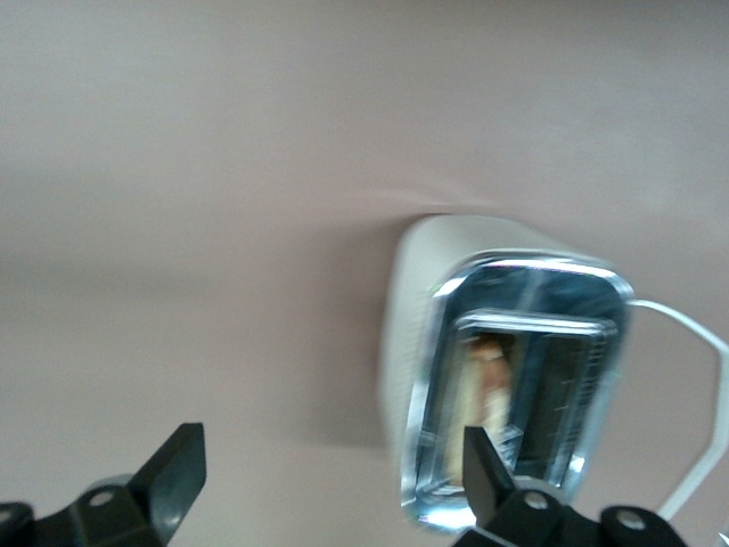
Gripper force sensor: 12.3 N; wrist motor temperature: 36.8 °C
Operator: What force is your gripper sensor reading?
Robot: 12.3 N
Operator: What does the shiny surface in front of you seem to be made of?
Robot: Polished metal, like chrome
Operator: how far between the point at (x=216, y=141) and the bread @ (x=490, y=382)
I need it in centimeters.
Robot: 33.8
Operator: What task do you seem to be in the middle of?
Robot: I seem to be putting bread into a toaster or taking it out.
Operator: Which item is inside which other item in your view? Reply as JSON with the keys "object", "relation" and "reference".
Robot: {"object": "bread", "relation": "in", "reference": "toaster"}
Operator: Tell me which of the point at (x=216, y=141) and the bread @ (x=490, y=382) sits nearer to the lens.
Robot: bread @ (x=490, y=382)
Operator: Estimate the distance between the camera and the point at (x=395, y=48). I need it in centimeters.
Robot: 42.2
